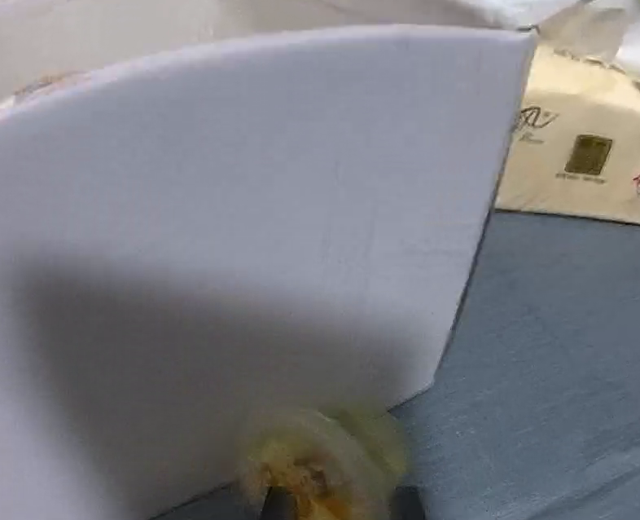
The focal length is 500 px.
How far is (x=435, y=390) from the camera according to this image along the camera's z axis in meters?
0.163

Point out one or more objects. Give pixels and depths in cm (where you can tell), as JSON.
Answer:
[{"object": "white box", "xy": [108, 298], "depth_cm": 7.5}, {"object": "small clear jelly cup", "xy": [328, 473]}]

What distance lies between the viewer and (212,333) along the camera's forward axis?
3.65 inches

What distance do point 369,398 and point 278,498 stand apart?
0.167ft

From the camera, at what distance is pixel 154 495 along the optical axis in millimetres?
117

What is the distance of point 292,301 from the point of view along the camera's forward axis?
0.099 m

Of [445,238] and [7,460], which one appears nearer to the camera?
[7,460]

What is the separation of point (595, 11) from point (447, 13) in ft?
0.523

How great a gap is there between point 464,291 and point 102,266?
0.308 feet

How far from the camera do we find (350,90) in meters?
0.075

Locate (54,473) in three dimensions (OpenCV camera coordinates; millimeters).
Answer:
(-59, 43, 91)

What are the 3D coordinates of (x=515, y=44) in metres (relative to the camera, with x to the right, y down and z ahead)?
(0.035, -0.042, 0.084)

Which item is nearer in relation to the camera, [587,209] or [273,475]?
[273,475]

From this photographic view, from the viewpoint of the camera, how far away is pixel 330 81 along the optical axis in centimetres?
7.2

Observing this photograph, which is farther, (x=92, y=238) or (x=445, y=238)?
(x=445, y=238)

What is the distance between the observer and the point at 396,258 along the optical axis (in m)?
0.107

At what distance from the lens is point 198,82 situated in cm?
6.2

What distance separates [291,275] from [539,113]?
0.551ft
